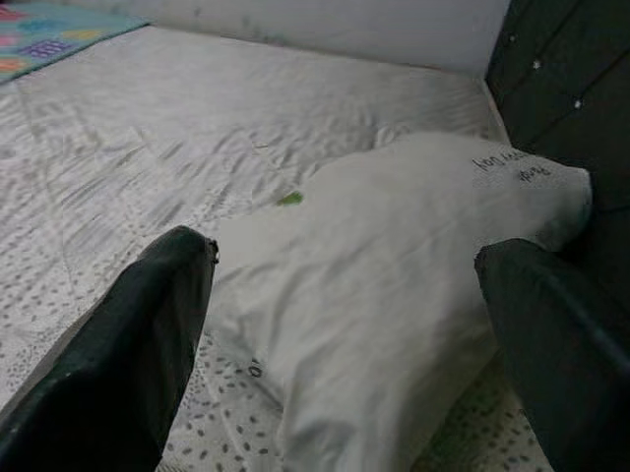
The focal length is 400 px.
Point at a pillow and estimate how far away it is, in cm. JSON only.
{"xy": [348, 289], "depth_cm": 37.2}
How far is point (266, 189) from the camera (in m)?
0.743
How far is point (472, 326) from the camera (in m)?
0.382
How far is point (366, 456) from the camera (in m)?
0.301
